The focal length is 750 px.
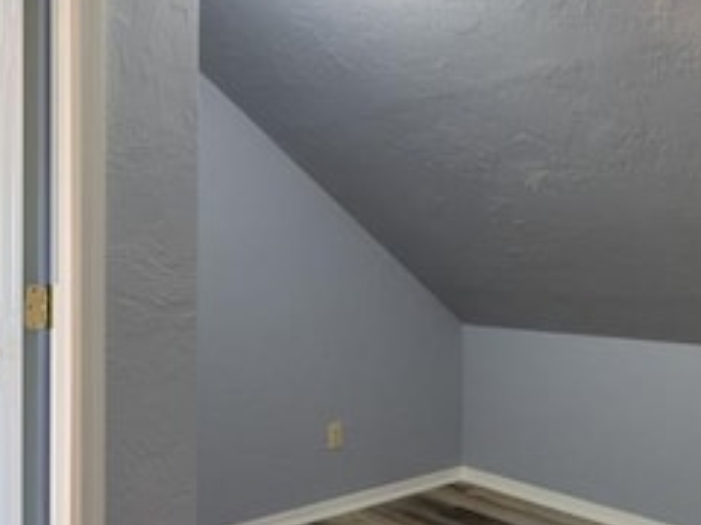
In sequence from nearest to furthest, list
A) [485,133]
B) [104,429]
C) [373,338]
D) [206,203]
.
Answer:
1. [104,429]
2. [485,133]
3. [206,203]
4. [373,338]

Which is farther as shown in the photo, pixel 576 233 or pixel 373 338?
pixel 373 338

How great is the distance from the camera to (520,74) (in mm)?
2081

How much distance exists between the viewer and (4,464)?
1.60 metres

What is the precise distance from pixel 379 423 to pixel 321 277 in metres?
0.75

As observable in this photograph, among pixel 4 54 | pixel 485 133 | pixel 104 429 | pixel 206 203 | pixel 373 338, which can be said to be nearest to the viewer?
pixel 104 429

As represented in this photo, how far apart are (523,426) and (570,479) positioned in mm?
307

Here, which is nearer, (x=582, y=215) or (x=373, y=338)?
(x=582, y=215)

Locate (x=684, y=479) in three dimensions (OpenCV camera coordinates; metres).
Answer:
(1.28, 0.84, 2.95)

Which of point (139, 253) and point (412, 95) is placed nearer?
point (139, 253)

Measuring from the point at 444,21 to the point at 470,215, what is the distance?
0.94 meters

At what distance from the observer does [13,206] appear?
149 centimetres

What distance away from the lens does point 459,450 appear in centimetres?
377

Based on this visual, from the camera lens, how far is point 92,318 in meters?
1.36

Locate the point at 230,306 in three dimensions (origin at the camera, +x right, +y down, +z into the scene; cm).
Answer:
(-50, 18, 300)

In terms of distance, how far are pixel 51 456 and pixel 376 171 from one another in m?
1.80

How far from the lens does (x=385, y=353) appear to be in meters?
3.50

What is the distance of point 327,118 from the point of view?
2773 millimetres

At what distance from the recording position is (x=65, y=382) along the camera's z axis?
53.4 inches

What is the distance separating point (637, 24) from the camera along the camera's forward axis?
177cm

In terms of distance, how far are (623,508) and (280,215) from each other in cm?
187

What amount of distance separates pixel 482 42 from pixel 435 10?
155mm

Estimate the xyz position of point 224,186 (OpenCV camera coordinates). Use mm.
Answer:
(-520, -310, 2994)
